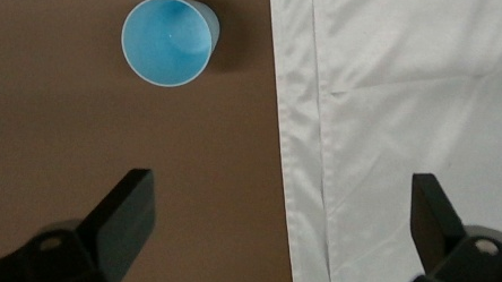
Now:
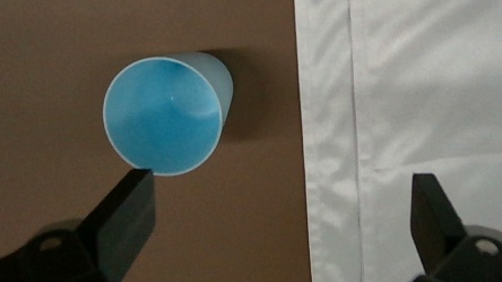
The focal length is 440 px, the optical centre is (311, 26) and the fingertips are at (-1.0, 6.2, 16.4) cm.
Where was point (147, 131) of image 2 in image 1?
[153, 58]
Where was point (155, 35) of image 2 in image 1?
out of view
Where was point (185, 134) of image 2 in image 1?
[182, 62]
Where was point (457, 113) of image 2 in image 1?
[395, 48]
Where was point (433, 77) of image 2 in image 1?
[376, 20]
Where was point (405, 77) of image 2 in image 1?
[354, 20]
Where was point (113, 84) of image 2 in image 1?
[129, 17]
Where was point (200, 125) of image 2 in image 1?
[193, 56]
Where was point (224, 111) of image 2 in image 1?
[213, 44]
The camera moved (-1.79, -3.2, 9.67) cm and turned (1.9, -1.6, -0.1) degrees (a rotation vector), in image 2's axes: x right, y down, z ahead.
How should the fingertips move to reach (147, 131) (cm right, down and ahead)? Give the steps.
Same point in image 1: (153, 58)
Lens distortion: small
With the camera's turn undone = (153, 58) rotated by (-1.9, 1.6, 0.1) degrees = (166, 72)
Disparity in y = 72 - 131 = -59 px
Pixels from centre = 72 - 26 = 46 px
Depth = (focal length * move down - pixels from centre * move ahead) / disparity = (440 * (-3.2) - 46 * 9.67) / (-59) = (-1408 - 444.82) / (-59) = -1852.82 / (-59) = 31.4 cm
Right of the camera = (x - centre x) * depth / focal length = (147 - 311) * 31.4 / 440 = -11.7 cm
Down from the camera = (y - centre y) * depth / focal length = (131 - 26) * 31.4 / 440 = 7.5 cm
Offset = (right, down, depth) - fingertips = (-11.7, 7.5, 31.4) - (-1.0, 6.2, 16.4) = (-10.7, 1.3, 15.0) cm
Between the fingers? no
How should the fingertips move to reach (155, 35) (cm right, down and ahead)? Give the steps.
Same point in image 1: out of view, so can't triangulate
Depth by eye: about 35.2 cm
Right of the camera = (x - centre x) * depth / focal length = (155 - 311) * 35.2 / 440 = -12.5 cm
Down from the camera = (y - centre y) * depth / focal length = (35 - 26) * 35.2 / 440 = 0.7 cm
Offset = (right, down, depth) - fingertips = (-12.5, 0.7, 35.2) - (-1.0, 6.2, 16.4) = (-11.5, -5.5, 18.8) cm
Between the fingers? no
